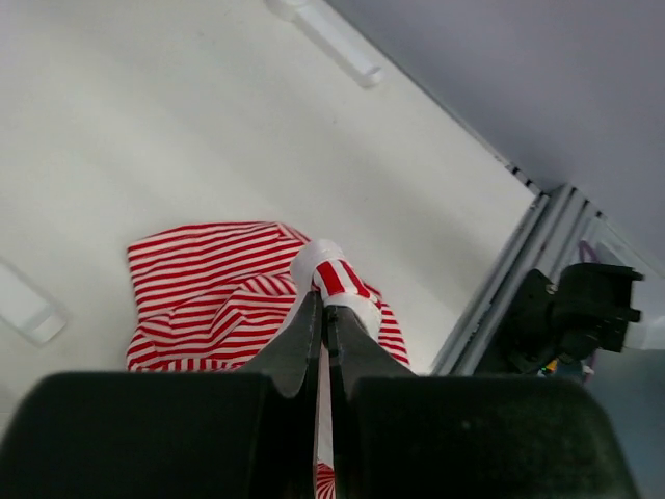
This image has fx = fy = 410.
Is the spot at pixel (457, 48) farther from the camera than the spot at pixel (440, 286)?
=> Yes.
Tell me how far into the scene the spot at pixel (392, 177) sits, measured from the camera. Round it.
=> Roughly 22 in.
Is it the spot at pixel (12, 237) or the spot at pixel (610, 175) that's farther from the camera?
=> The spot at pixel (610, 175).
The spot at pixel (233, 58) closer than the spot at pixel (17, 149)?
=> No.
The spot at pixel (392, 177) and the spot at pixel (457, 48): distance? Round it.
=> Roughly 11 in.
